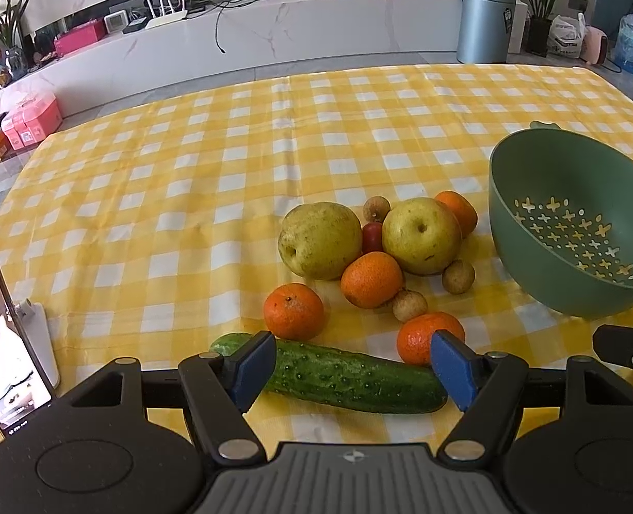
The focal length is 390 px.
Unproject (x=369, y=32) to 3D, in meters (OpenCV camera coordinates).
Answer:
(0.229, -1.051, 1.568)

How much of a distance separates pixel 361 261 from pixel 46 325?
0.306m

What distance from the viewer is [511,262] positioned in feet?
0.875

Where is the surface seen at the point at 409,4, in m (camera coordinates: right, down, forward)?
(0.408, -1.174, 1.469)

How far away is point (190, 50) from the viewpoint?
1508 mm

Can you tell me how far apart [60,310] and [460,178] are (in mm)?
441

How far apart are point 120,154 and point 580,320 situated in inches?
23.08

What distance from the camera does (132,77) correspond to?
1.543 meters

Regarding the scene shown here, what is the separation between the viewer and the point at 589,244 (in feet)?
1.044

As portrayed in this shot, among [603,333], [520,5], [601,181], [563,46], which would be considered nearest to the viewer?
[603,333]

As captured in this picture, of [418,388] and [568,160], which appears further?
[568,160]

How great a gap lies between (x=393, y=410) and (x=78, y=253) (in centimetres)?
35.5

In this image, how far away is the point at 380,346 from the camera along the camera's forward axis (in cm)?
27.6

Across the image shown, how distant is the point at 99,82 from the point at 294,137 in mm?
1635

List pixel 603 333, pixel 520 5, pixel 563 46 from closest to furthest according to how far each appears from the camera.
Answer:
pixel 603 333 → pixel 520 5 → pixel 563 46

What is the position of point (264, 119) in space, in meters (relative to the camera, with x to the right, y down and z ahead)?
(-0.073, -0.188, 0.504)

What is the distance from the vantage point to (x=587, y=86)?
0.557m

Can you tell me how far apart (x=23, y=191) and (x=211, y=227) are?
38.3 cm

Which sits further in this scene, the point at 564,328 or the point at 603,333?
the point at 564,328

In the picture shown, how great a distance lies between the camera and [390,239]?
0.934 feet

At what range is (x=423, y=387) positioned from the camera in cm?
22.0

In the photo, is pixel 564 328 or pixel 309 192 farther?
pixel 309 192

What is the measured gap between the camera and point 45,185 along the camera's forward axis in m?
0.470
